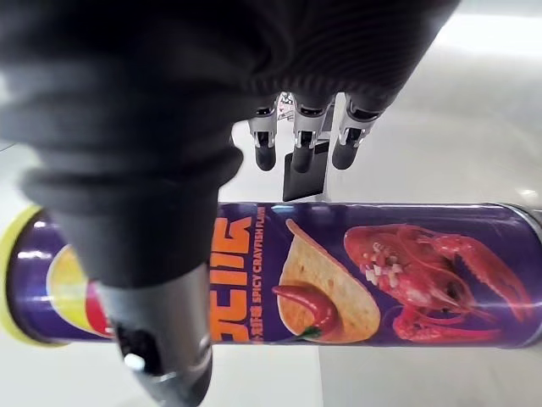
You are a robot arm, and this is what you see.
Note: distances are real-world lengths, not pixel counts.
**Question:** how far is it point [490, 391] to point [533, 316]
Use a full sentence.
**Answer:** The vector from point [490, 391] to point [533, 316] has a length of 7.1 cm.

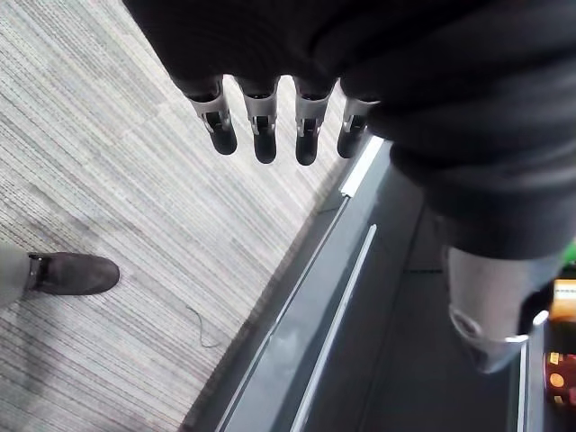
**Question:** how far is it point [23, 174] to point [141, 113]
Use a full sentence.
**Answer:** The vector from point [23, 174] to point [141, 113] has a length of 22.7 cm.

